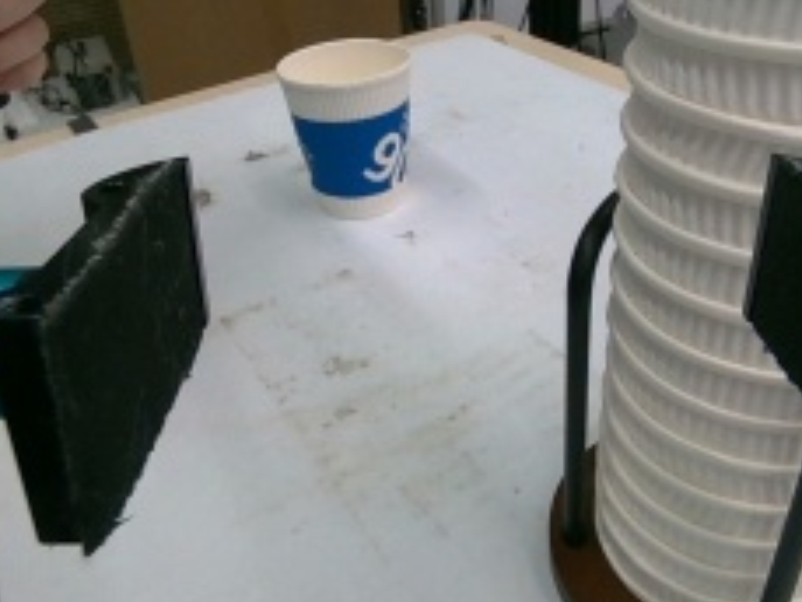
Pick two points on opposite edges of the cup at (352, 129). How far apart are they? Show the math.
Real size ≈ 6.6 cm
Edge pixels: (295, 129), (408, 129)
Size in the image = 408 - 295 = 113 px
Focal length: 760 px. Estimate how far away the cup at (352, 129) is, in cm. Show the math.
Depth = focal length · real size / size in the image = 760 · 6.6 / 113 = 44.4 cm
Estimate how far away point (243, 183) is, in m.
0.53
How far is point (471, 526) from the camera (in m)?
0.28
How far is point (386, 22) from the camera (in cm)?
213.1
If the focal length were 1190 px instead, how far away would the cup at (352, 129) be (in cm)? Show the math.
Depth = focal length · real size / size in the image = 1190 · 6.6 / 113 = 69.5 cm
